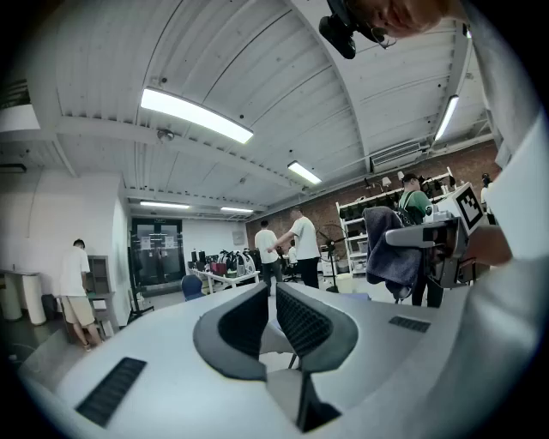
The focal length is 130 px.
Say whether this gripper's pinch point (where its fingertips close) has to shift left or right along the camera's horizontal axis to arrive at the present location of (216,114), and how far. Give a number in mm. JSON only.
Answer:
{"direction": "left", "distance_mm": 532}

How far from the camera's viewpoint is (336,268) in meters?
3.24

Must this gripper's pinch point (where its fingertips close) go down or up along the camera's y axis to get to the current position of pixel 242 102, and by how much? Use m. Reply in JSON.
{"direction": "up", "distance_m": 1.494}

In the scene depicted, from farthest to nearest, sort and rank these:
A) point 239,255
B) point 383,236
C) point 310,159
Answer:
point 310,159 → point 239,255 → point 383,236

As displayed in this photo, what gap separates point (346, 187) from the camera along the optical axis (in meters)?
3.63

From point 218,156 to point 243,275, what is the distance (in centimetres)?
210.1

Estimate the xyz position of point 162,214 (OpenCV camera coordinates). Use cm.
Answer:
(-368.4, -16.2, 362.5)

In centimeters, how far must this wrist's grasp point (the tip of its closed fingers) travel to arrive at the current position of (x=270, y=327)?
84.5

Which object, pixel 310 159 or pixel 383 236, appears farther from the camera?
pixel 310 159

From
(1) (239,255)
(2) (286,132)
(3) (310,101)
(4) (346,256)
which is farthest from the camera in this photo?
(4) (346,256)

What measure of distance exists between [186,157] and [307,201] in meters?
3.84

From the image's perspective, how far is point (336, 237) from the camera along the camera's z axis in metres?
3.65

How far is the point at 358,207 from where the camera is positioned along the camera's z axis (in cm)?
284.5

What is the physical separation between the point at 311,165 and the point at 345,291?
2893mm

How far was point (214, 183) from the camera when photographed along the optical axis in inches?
118.99

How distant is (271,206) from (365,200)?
366.1 cm

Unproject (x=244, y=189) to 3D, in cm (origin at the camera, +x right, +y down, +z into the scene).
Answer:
(-79.3, -89.6, 367.9)

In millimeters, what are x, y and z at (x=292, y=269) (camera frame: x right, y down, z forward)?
(633, 1459, 3568)

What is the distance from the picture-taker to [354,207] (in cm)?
292.1

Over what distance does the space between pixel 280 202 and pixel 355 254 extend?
339.1cm

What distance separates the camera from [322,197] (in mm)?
4125

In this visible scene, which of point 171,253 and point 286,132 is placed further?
point 171,253

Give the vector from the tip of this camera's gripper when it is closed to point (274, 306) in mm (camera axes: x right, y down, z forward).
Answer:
(52, 1690, 2180)

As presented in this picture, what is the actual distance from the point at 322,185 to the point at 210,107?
383.0 cm

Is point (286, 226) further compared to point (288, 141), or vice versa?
point (286, 226)

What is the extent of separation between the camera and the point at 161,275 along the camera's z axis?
140.34 inches

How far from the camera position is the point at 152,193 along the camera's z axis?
8.399ft
